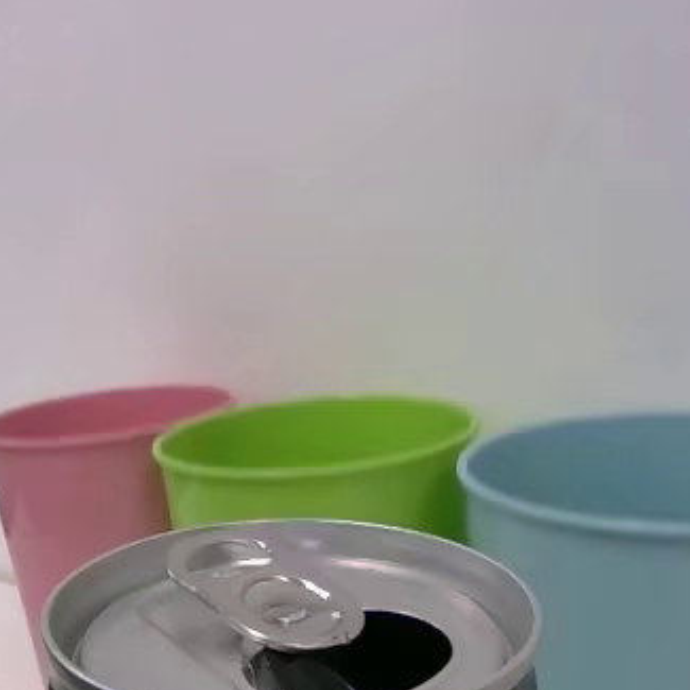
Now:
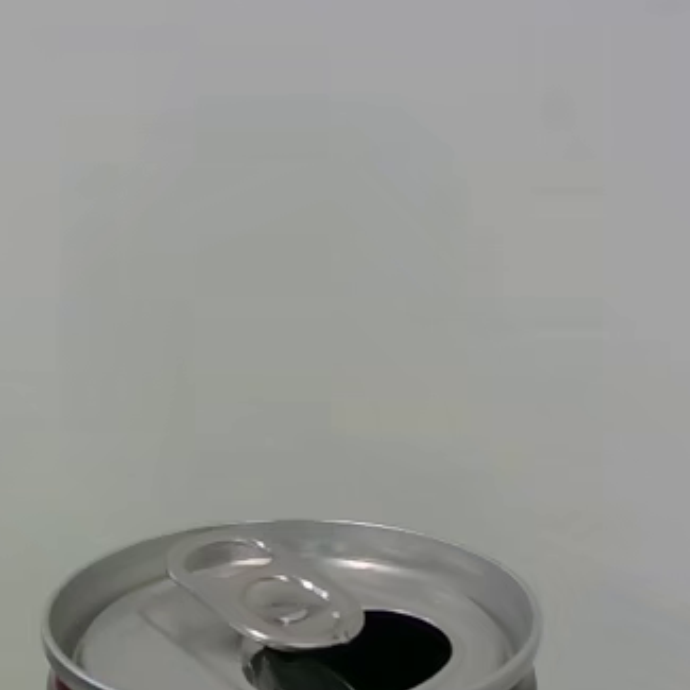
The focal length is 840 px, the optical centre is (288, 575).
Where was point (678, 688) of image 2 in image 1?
out of view
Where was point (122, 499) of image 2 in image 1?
[482, 185]
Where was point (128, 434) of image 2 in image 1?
[494, 135]
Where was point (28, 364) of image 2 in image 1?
[421, 95]
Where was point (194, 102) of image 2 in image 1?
out of view
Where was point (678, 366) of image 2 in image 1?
out of view
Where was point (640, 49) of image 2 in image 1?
out of view
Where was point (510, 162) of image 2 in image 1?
out of view
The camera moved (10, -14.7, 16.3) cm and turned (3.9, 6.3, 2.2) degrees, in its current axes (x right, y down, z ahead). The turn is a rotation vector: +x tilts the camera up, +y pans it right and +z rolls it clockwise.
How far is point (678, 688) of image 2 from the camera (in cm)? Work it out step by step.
In image 1: out of view, so can't triangulate
Estimated depth: about 20.4 cm
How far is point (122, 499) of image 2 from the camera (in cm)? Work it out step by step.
In image 1: (482, 185)
Lens distortion: small
Corrected for the turn = (482, 185) rotated by (-3.9, -6.3, -2.2) degrees = (369, 254)
Disparity in x = 369 - 122 = 247 px
Pixels from centre = 369 - 288 = 81 px
Depth = (focal length * move right - pixels from centre * move ahead) / disparity = (840 * 10 - 81 * 16.3) / 247 = (8400 - 1320.3) / 247 = 7079.7 / 247 = 28.7 cm
